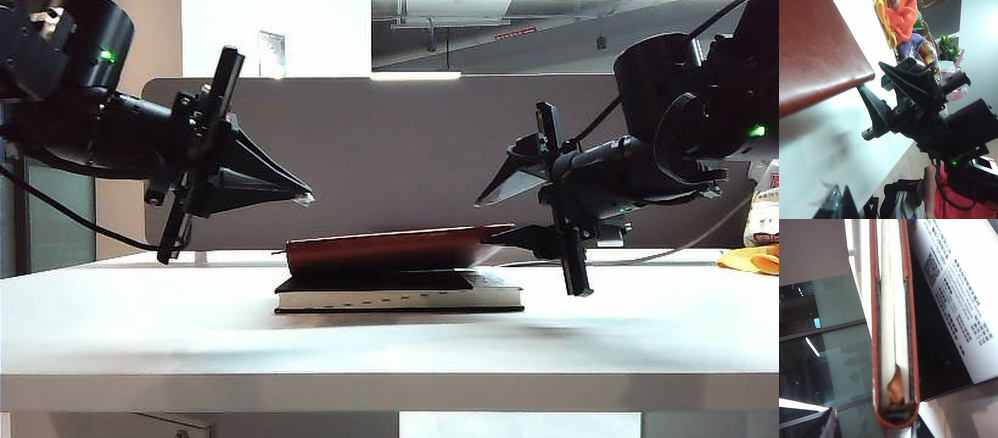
Input: Find the offset of the red book at column 779, row 60 from the fingertip point, expressed in the gripper frame. [metres] Use signs: + is right and down and forward.
Output: [-0.052, -0.037, 0.089]
